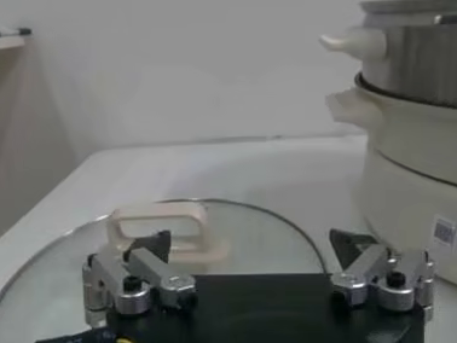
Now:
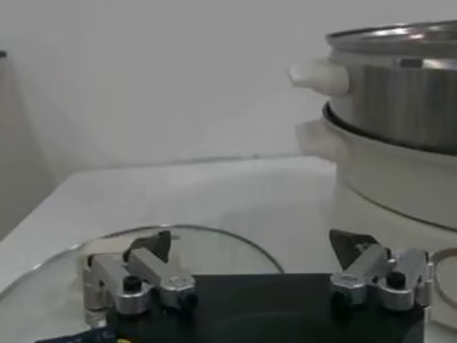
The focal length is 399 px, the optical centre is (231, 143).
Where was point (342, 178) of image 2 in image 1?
[375, 147]
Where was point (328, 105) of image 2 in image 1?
[360, 75]
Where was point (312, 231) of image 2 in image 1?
[343, 204]
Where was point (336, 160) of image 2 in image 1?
[369, 126]
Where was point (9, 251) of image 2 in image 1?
[37, 221]
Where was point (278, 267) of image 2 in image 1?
[309, 240]
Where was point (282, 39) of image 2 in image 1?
[307, 16]
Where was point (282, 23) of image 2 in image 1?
out of view
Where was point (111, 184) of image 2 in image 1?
[135, 161]
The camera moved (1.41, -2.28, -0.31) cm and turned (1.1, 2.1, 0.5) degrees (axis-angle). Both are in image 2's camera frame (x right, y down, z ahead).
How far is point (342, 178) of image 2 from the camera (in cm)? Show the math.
Match in image 1: (375, 147)
Lens distortion: small
With the camera's turn undone = (375, 147) rotated by (-1.1, -2.1, -0.5) degrees = (359, 153)
Shift in y = 153 - 178 = -25 px
Pixels from centre = 153 - 143 = 10 px
Depth = (focal length * move down - pixels from centre * move ahead) / shift = (399 * (-2.28) - 10 * (-0.31)) / (-25) = (-909.72 - (-3.1)) / (-25) = -906.62 / (-25) = 36.3 cm
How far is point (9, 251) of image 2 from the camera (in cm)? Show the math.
Match in image 1: (37, 221)
Lens distortion: small
With the camera's turn undone = (37, 221) rotated by (-1.1, -2.1, -0.5) degrees = (18, 232)
Shift in y = 232 - 251 = -19 px
Pixels from centre = 232 - 143 = 89 px
Depth = (focal length * move down - pixels from centre * move ahead) / shift = (399 * (-2.28) - 89 * (-0.31)) / (-19) = (-909.72 - (-27.59)) / (-19) = -882.13 / (-19) = 46.4 cm
